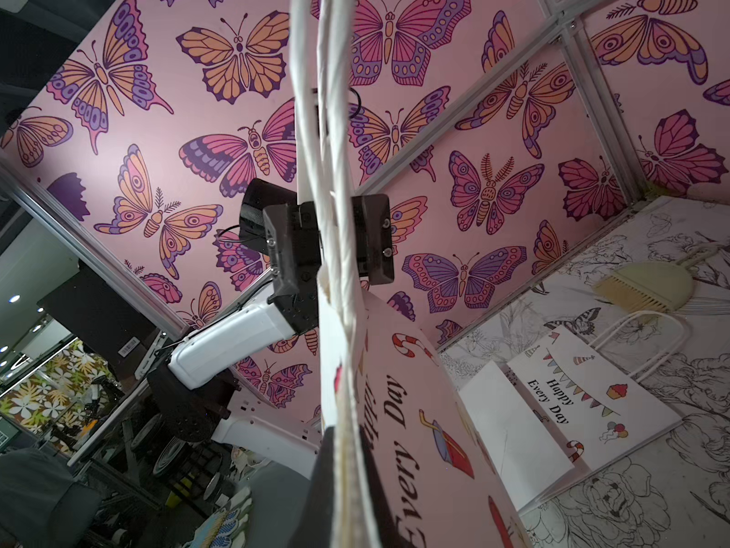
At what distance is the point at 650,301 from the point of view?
527mm

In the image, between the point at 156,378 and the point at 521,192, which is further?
the point at 521,192

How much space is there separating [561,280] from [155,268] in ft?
2.946

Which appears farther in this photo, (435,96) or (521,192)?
(521,192)

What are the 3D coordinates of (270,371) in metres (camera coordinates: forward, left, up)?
(0.815, 0.258, -0.245)

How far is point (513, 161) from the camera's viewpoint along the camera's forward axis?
2.285 feet

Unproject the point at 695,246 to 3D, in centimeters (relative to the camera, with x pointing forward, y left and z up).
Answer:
(55.0, -54.2, 4.3)

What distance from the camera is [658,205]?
65.3cm

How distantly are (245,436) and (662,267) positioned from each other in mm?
723

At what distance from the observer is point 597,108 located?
2.169 ft

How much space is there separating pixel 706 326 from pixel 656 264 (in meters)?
0.133

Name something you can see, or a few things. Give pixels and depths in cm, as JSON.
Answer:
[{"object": "hand brush", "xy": [652, 284], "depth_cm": 54.3}]

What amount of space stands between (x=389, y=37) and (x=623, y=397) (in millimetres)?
674

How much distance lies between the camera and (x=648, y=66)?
1.821 feet

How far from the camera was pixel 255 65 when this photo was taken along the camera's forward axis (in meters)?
0.582

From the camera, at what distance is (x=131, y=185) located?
0.623 meters

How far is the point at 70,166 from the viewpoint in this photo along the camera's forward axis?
597 millimetres

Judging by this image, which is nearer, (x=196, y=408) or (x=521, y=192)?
(x=196, y=408)
